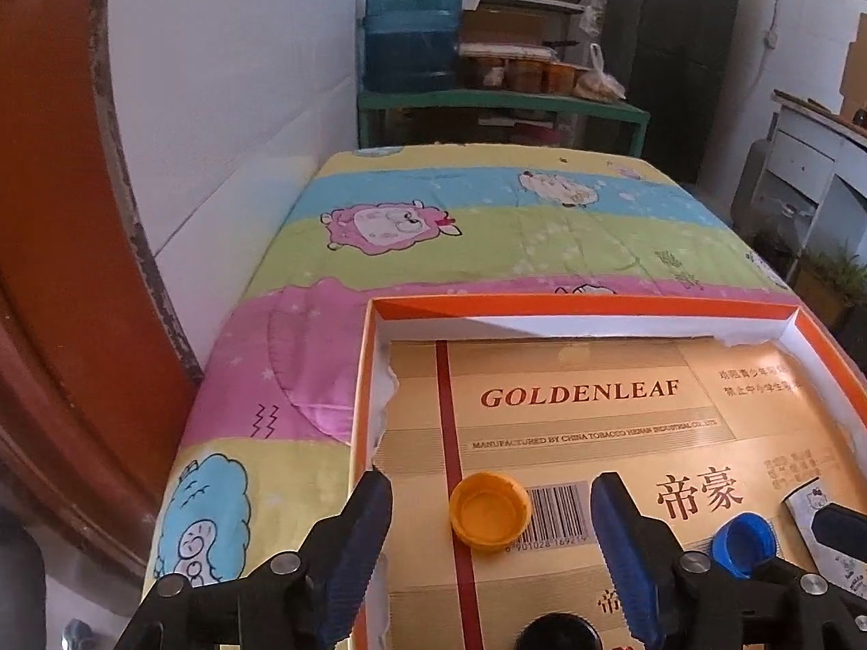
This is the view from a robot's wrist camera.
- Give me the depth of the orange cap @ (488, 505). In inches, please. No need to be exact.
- 6 in
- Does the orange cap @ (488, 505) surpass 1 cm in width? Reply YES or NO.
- YES
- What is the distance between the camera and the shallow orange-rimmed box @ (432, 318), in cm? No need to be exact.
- 22 cm
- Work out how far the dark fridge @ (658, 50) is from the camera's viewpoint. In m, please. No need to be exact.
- 1.53 m
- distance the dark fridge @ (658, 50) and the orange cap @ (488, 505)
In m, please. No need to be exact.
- 2.30 m
